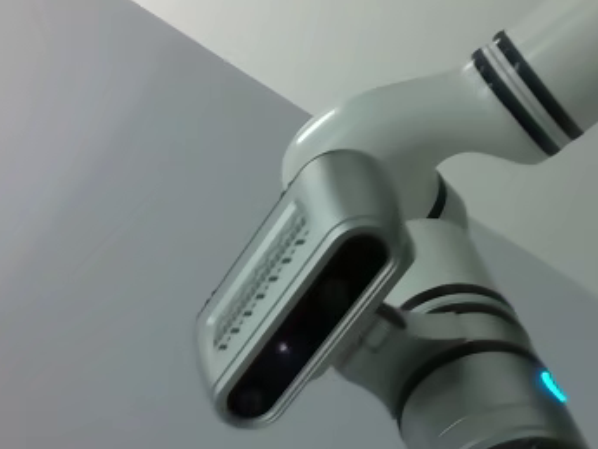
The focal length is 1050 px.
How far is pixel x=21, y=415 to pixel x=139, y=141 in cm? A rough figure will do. 22
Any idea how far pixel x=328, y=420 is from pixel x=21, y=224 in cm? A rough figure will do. 28
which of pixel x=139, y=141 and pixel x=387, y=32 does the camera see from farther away pixel x=387, y=32
